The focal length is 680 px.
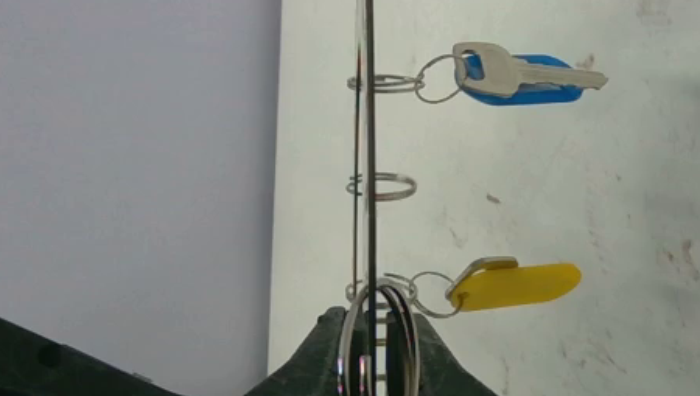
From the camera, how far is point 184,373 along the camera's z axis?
74.7 centimetres

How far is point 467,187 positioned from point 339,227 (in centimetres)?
19.5

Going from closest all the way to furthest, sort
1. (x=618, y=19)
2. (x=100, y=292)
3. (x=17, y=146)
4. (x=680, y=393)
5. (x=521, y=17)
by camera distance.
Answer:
1. (x=680, y=393)
2. (x=618, y=19)
3. (x=521, y=17)
4. (x=17, y=146)
5. (x=100, y=292)

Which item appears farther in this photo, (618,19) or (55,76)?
(55,76)

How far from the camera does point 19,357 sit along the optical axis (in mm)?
198

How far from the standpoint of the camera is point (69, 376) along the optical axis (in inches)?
7.84

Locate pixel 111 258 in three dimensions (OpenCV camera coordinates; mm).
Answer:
(-240, 62, 694)

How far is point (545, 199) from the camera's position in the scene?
31.6 centimetres

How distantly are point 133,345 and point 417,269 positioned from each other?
411mm

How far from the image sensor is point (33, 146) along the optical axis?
2.123 feet

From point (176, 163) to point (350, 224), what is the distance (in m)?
0.248

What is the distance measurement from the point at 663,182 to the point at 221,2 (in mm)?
533

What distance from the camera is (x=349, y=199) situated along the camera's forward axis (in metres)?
0.537

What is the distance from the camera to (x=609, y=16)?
278 millimetres

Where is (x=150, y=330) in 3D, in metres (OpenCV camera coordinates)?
(-0.211, 0.141, 0.723)

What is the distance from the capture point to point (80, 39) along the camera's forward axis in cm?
64.4

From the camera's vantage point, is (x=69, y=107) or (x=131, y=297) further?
(x=131, y=297)

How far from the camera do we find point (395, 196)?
0.452 metres

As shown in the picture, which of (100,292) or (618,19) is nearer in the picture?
(618,19)

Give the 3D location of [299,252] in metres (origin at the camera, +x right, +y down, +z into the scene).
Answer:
(-0.048, 0.053, 0.655)

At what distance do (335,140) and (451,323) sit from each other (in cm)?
22.0

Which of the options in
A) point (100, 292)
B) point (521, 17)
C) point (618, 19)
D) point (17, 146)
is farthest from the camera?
point (100, 292)

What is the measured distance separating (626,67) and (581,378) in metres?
0.135
